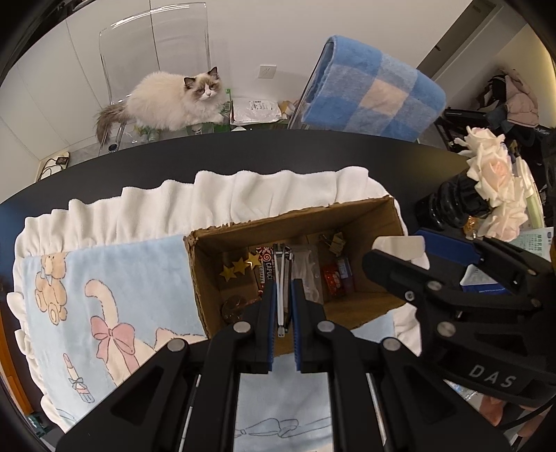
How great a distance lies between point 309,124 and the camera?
1.894ft

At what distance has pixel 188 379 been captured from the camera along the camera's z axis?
5.8 cm

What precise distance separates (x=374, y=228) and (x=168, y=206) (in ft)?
0.902

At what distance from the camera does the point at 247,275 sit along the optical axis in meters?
0.273

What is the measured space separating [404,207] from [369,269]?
338 mm

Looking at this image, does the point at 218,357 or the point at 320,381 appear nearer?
the point at 218,357

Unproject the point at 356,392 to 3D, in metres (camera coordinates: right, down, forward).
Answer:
(0.022, 0.047, 0.046)

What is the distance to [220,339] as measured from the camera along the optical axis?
0.232 feet

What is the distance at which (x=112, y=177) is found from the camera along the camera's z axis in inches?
10.76

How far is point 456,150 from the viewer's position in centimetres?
173.1

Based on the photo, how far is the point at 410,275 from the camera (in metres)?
0.090

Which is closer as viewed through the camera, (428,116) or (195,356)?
(195,356)

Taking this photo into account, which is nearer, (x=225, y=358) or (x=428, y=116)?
(x=225, y=358)

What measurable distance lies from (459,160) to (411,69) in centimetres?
34.4

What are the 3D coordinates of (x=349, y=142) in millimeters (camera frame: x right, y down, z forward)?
(135, -175, 389)

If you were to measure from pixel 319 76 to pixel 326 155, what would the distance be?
10.54 inches

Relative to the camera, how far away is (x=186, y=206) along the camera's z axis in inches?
11.19

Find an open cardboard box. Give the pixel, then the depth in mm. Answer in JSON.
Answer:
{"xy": [292, 216], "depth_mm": 171}

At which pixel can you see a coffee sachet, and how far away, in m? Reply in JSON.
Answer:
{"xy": [267, 271], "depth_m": 0.275}

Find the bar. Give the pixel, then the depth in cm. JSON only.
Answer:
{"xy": [400, 245], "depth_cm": 12.7}
